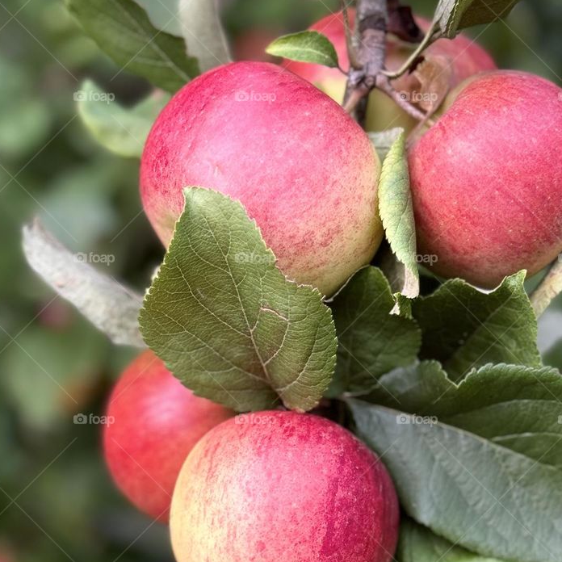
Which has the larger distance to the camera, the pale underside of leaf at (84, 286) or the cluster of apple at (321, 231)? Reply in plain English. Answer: For the pale underside of leaf at (84, 286) versus the cluster of apple at (321, 231), the deeper object is the pale underside of leaf.
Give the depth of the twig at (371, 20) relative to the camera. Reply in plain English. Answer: In this image, the depth of the twig at (371, 20) is roughly 47.3 centimetres.
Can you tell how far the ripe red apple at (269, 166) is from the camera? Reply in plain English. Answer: The ripe red apple at (269, 166) has a depth from the camera of 42.6 centimetres.
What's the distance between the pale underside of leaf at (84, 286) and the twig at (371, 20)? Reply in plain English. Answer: The direct distance between the pale underside of leaf at (84, 286) and the twig at (371, 20) works out to 12.4 centimetres.
